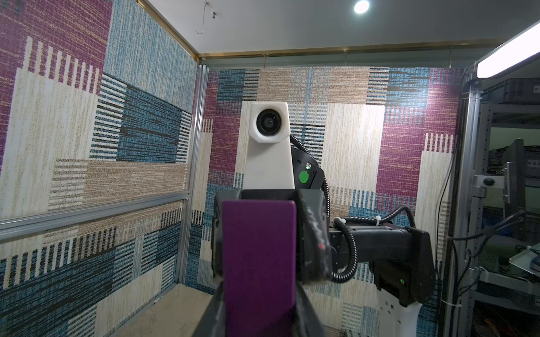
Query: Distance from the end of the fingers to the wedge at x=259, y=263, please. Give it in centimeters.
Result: Around 2.5 cm.
